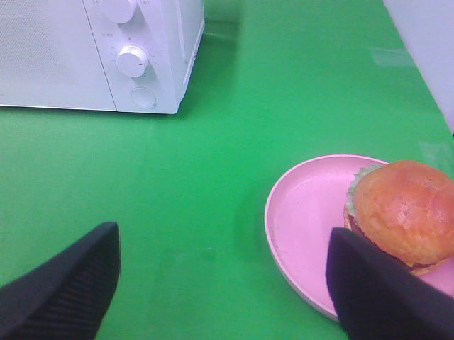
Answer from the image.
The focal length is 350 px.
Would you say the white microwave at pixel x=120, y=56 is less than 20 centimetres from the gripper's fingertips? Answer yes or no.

no

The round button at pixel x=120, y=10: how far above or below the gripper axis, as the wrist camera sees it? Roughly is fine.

up 8 centimetres

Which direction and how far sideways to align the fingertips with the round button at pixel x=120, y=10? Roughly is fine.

left 11 centimetres

